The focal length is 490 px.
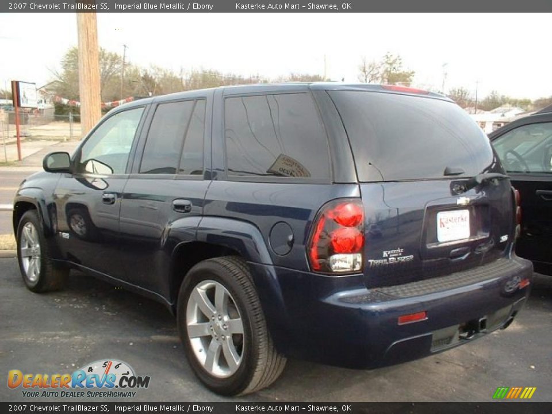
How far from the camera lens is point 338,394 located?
9.75ft

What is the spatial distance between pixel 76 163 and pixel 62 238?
0.68 metres

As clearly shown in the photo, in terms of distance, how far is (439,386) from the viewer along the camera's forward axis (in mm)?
3074

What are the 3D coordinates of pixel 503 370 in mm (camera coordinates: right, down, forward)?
(1543, 1106, 3328)

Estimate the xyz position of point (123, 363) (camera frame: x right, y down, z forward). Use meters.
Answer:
(-1.03, 1.06, 3.31)

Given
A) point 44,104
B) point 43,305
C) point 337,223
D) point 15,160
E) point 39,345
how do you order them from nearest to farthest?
point 337,223 < point 39,345 < point 43,305 < point 15,160 < point 44,104

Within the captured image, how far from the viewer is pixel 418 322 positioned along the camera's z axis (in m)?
2.44

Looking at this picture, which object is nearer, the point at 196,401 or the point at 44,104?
the point at 196,401

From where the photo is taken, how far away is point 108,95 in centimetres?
5078

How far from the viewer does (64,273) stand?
4691 mm

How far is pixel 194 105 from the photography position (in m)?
3.40

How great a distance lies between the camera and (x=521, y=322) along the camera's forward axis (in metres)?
4.18

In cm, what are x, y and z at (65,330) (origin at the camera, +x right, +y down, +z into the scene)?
(-166, 97, 386)

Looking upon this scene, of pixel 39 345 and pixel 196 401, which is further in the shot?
pixel 39 345

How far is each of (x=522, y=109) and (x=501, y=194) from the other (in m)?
34.6

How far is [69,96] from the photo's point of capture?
171 ft

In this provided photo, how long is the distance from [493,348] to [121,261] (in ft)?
9.44

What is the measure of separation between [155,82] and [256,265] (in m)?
45.5

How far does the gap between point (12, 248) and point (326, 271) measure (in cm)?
518

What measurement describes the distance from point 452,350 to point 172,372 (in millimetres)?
2020

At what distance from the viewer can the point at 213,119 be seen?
3.19m

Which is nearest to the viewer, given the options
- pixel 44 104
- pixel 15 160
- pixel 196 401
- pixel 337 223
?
pixel 337 223

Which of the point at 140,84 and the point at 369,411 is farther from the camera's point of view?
the point at 140,84
